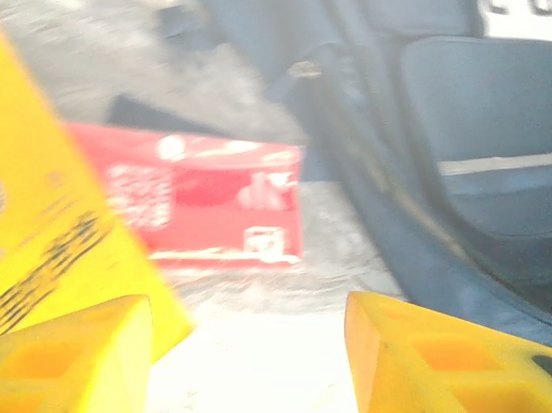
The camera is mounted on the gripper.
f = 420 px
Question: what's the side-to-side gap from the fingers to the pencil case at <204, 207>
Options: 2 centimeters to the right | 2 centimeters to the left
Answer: 2 centimeters to the left

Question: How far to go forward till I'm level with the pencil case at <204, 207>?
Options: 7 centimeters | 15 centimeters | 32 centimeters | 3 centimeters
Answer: 15 centimeters

